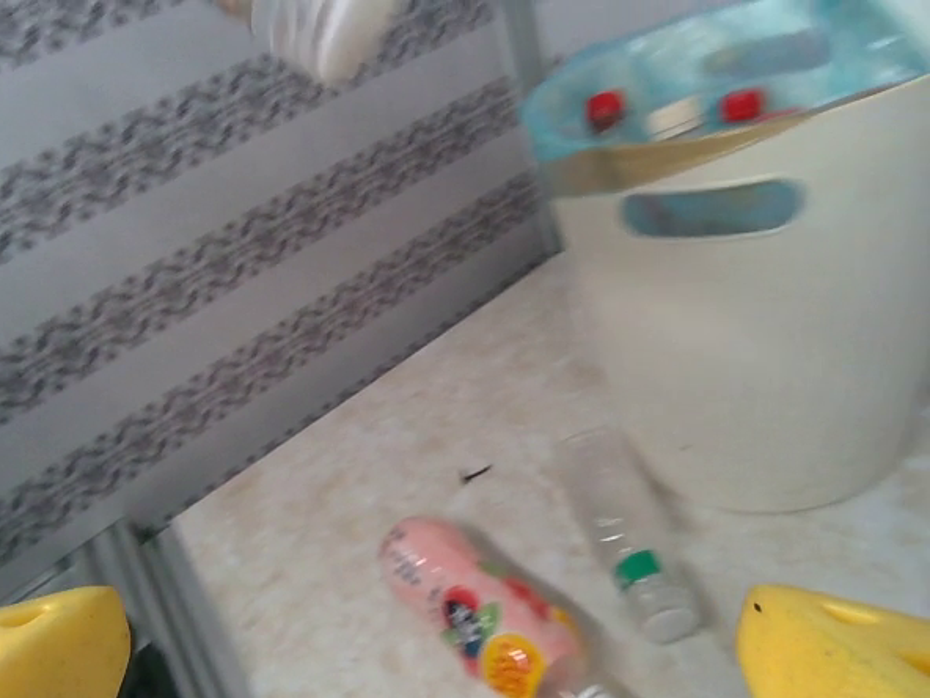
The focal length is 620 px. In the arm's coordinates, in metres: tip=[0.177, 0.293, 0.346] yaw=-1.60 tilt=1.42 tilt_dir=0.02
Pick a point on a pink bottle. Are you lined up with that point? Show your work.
Pink bottle: at (498, 631)
Going straight down, the gripper lands: below the picture
Offset right in the picture ≈ -0.041 m
Offset up in the picture ≈ 0.174 m
Picture right, in the arm's axes = (cos(yaw), sin(yaw)) = (cos(-1.60), sin(-1.60)) = (-0.029, -1.000)
Picture up, in the arm's axes = (-sin(yaw), cos(yaw)) = (1.000, -0.029)
Move = offset right * picture right + offset up * picture up = -0.041 * (-0.029, -1.000) + 0.174 * (1.000, -0.029) = (0.175, 0.036) m
New position = tip + move = (0.177, 0.293) + (0.175, 0.036) = (0.352, 0.329) m
Distance to move = sqrt(0.175^2 + 0.036^2) = 0.179 m
Lined up (within 0.02 m)? 0.179 >= 0.02, so no
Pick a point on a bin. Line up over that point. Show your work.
Bin: at (757, 348)
Going straight down, the gripper lands: below the picture
Offset right in the picture ≈ 0.147 m
Offset up in the picture ≈ 0.238 m
Picture right, in the arm's axes = (cos(yaw), sin(yaw)) = (cos(-1.60), sin(-1.60)) = (-0.029, -1.000)
Picture up, in the arm's axes = (-sin(yaw), cos(yaw)) = (1.000, -0.029)
Move = offset right * picture right + offset up * picture up = 0.147 * (-0.029, -1.000) + 0.238 * (1.000, -0.029) = (0.234, -0.154) m
New position = tip + move = (0.177, 0.293) + (0.234, -0.154) = (0.411, 0.139) m
Distance to move = sqrt(0.234^2 + (-0.154)^2) = 0.280 m
Lined up before moving (within 0.02 m)? 0.280 >= 0.02, so no
